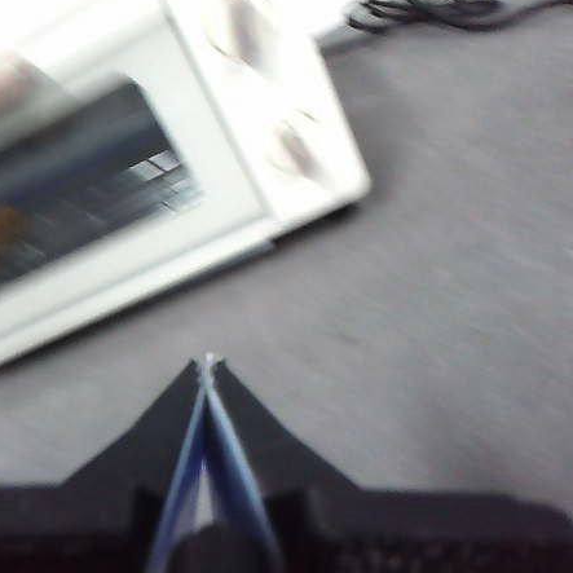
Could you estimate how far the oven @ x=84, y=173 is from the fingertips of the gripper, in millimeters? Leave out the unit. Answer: 251
